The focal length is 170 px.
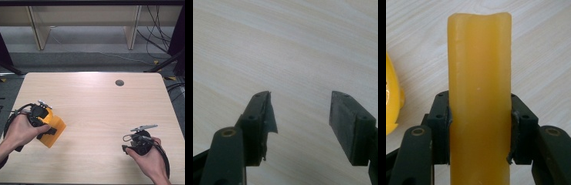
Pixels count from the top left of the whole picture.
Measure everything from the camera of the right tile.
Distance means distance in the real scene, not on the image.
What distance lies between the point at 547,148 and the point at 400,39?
219 millimetres

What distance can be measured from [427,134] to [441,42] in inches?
7.27

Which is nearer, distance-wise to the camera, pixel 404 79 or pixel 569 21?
pixel 404 79

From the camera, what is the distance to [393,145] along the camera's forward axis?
19.9 cm

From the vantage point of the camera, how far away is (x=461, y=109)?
0.083 meters

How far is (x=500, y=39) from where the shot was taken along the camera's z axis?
0.082m

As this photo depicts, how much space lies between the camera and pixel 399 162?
52 millimetres

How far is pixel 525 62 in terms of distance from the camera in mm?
255

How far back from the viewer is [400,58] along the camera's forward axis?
0.693 ft

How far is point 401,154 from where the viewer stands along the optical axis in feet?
0.182

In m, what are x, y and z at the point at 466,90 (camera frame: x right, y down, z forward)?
(-0.006, -0.001, 0.082)

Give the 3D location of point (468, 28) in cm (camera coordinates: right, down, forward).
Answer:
(-0.5, -3.1, 8.0)

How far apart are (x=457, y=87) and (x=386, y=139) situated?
0.547 feet

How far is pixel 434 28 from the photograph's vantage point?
0.227 meters

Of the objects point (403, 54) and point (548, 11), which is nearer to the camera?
point (403, 54)

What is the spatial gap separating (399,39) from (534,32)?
19.8 cm

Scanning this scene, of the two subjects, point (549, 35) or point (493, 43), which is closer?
point (493, 43)
